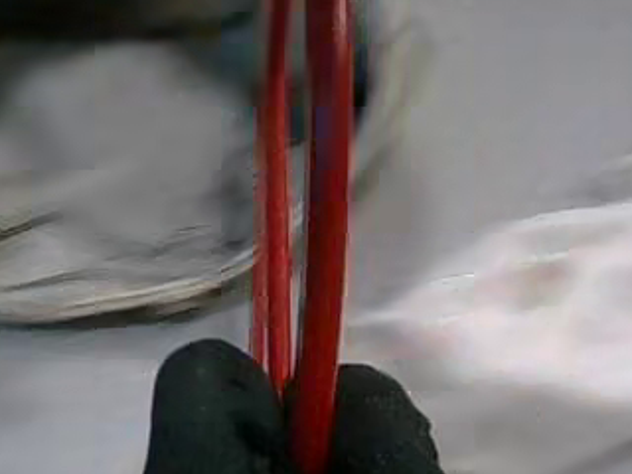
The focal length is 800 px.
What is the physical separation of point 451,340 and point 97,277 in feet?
0.578

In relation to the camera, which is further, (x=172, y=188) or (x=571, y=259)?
(x=172, y=188)

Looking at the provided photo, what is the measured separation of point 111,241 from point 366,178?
0.136 metres

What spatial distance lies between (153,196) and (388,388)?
12.92 inches

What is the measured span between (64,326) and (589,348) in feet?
0.638

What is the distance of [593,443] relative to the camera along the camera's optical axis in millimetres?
235

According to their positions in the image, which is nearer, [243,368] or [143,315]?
[243,368]

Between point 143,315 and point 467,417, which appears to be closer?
point 467,417

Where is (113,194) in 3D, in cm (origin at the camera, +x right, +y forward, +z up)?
(-10.1, 39.4, 2.1)

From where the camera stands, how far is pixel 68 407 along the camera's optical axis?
0.274m

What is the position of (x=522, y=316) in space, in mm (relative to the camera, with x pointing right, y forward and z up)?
(65, 265, -26)

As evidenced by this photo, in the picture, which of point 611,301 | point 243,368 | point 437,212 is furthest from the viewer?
point 437,212

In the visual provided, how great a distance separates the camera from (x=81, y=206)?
15.23 inches

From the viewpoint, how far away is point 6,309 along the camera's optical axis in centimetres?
32.3

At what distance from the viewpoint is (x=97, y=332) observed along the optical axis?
1.024 feet

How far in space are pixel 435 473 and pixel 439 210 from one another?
0.330 meters

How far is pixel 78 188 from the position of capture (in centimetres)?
39.5

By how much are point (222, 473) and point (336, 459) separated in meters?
0.013

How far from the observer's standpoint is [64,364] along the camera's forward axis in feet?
0.968

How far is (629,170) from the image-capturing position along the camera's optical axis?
0.413 m

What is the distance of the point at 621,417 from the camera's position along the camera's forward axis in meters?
0.234

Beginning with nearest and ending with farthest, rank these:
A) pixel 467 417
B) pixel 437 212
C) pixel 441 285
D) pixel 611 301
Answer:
pixel 467 417 < pixel 611 301 < pixel 441 285 < pixel 437 212

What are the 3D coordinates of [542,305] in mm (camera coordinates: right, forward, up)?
(72, 268, -23)
